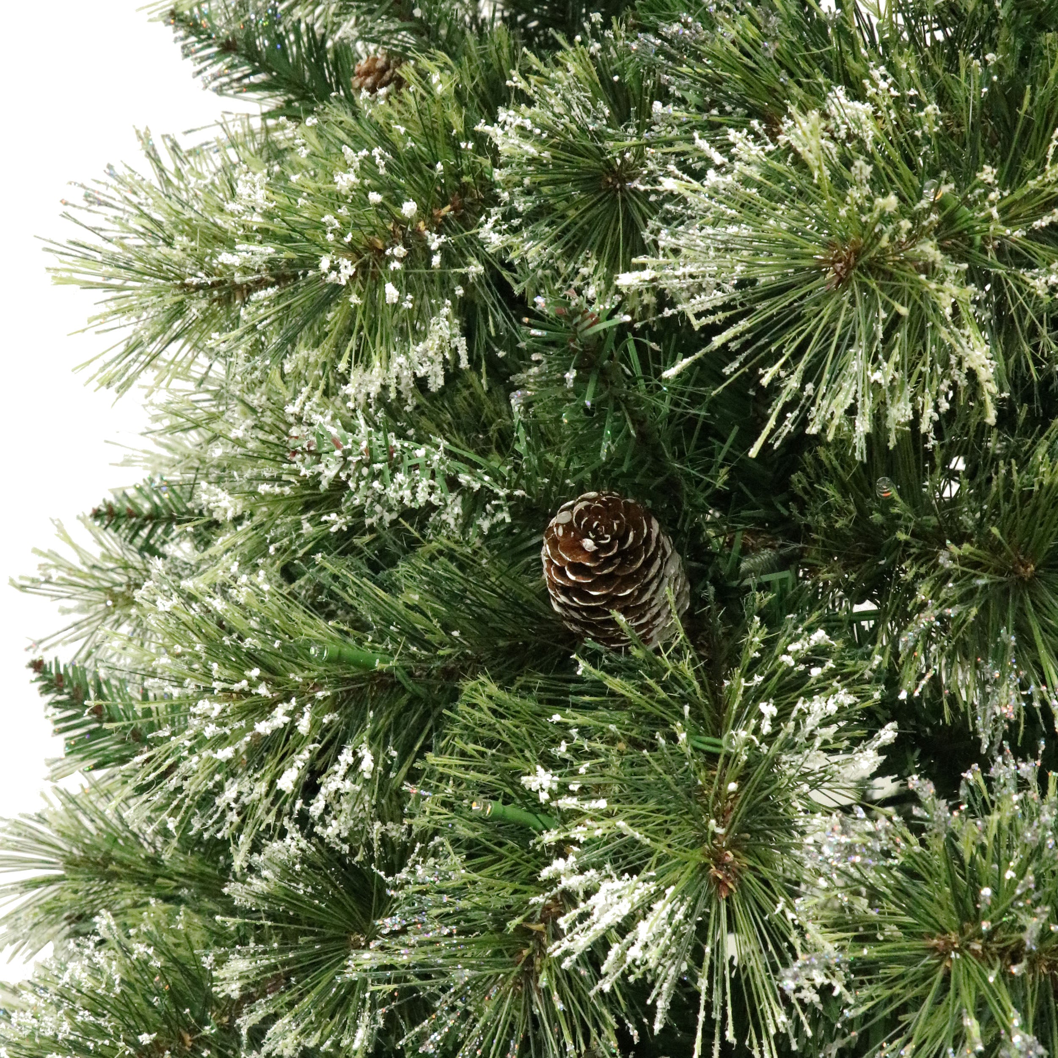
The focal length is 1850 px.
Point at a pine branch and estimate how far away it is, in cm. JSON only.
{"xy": [94, 716], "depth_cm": 75.0}
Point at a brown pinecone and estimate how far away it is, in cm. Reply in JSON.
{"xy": [613, 569], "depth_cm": 59.6}
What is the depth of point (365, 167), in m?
0.622
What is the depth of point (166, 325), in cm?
66.9
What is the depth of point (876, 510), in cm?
60.1
